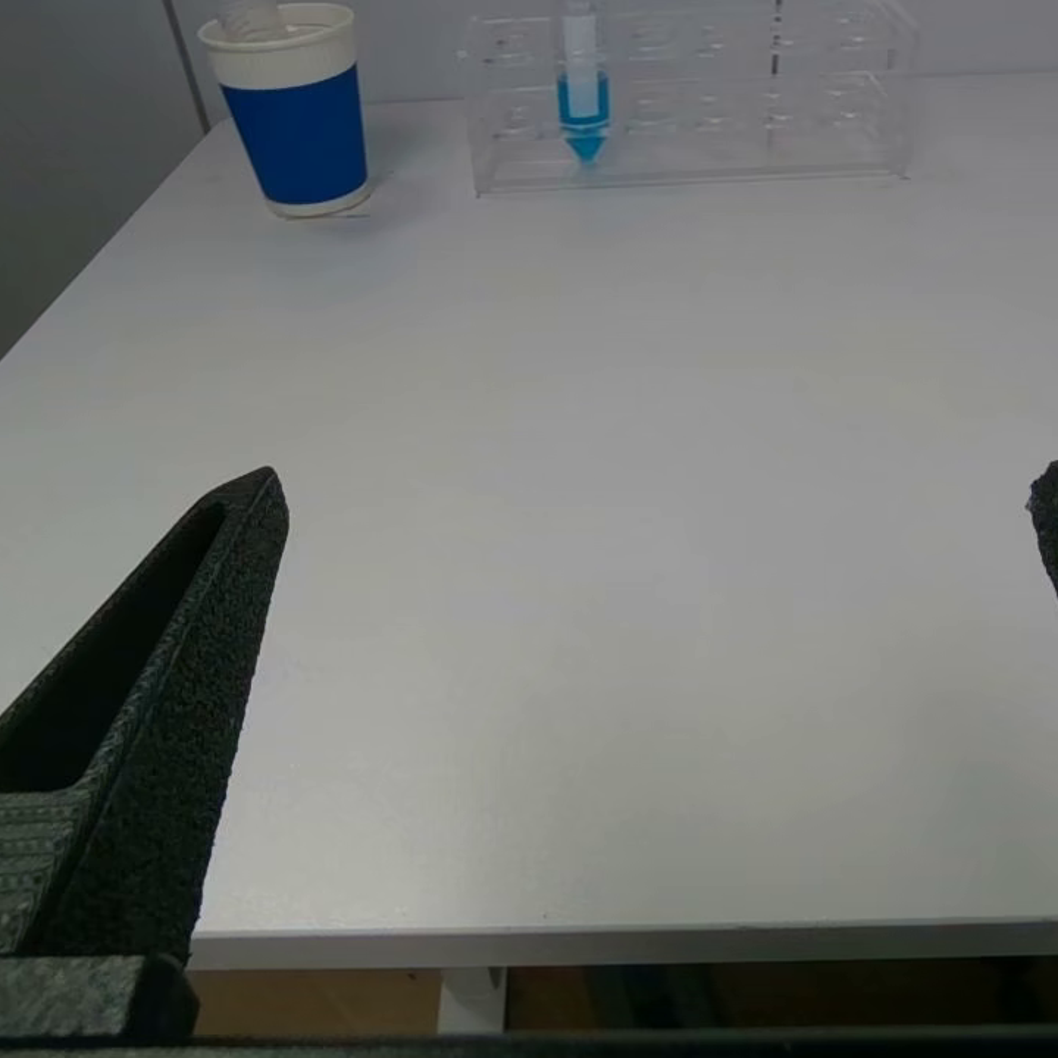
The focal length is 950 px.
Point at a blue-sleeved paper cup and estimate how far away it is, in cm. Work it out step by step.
Pixel: (288, 78)
Opposite edges: (237, 125), (358, 96)
Apparent size = √((358 − 237)² + (125 − 96)²) = 124 px
Real size ≈ 6.4 cm
Distance from the camera = focal length × real size ÷ apparent size = 950 × 6.4 ÷ 124 = 49.0 cm
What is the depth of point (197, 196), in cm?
55.2
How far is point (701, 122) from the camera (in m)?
0.566
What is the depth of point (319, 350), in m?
0.412
